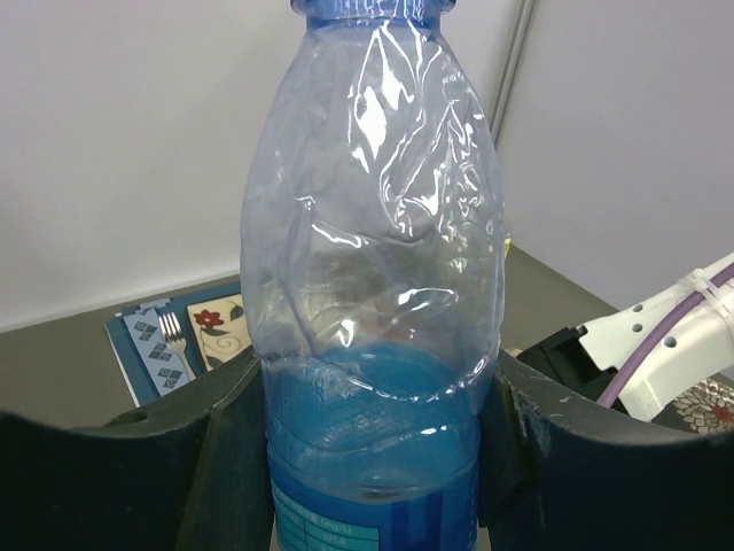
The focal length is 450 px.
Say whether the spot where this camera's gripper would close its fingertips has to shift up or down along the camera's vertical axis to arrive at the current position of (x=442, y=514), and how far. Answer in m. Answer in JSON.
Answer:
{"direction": "down", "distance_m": 0.027}

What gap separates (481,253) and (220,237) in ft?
2.544

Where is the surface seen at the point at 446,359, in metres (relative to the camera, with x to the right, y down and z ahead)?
(0.014, 0.016, 0.086)

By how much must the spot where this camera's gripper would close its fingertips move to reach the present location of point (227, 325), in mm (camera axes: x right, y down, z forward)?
(-222, 56, 531)

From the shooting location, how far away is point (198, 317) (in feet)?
2.234

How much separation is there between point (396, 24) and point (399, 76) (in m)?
0.011

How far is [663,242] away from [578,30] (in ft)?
1.406

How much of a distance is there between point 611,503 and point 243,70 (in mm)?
751

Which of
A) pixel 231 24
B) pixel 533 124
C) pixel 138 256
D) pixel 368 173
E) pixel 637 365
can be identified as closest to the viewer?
pixel 368 173

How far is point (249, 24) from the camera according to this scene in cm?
65.2

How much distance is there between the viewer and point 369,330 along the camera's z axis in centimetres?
8.3

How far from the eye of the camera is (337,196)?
81 mm

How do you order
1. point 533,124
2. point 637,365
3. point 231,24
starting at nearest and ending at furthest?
point 637,365
point 231,24
point 533,124

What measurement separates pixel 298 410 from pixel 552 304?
843 millimetres

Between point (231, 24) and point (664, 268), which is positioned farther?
point (664, 268)

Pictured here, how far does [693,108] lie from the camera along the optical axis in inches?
28.37

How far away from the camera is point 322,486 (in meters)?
0.085

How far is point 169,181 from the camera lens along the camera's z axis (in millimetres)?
700

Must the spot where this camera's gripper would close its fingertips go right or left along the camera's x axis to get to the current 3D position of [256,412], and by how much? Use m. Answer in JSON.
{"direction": "left", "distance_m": 0.025}

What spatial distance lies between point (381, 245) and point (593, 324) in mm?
293

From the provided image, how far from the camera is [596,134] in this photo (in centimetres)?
86.0

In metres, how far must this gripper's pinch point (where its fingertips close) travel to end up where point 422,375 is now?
0.066

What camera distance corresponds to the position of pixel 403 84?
8.1 cm

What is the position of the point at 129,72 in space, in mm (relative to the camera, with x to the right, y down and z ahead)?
(-328, -273, 596)

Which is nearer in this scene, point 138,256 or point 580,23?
point 138,256

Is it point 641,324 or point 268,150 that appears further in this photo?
point 641,324

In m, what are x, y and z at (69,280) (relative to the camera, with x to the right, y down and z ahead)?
(-0.470, 0.007, 0.687)
